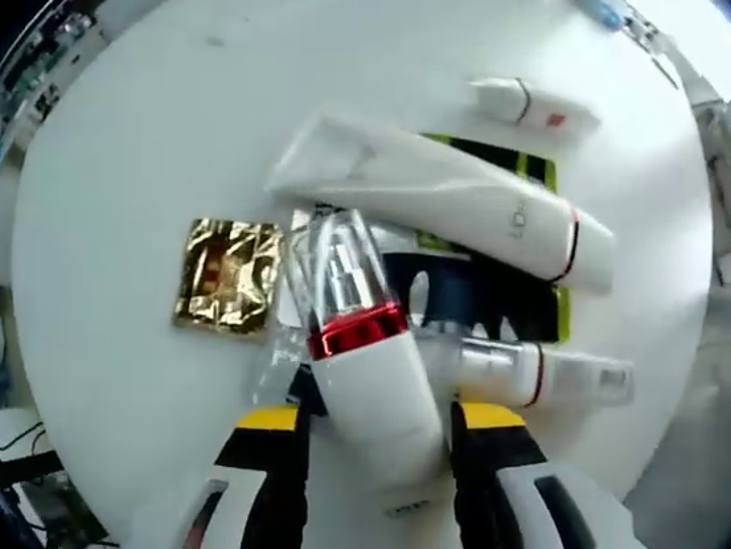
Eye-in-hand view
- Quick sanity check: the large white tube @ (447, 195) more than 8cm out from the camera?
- yes
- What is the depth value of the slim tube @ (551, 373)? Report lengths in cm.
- 9.9cm
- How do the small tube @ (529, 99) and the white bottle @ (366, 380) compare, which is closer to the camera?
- the white bottle
